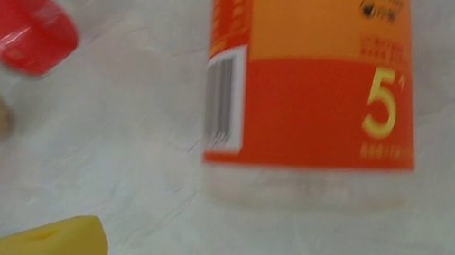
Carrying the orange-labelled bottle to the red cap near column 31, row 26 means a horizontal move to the left in the frame.
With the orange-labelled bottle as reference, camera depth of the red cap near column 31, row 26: farther.
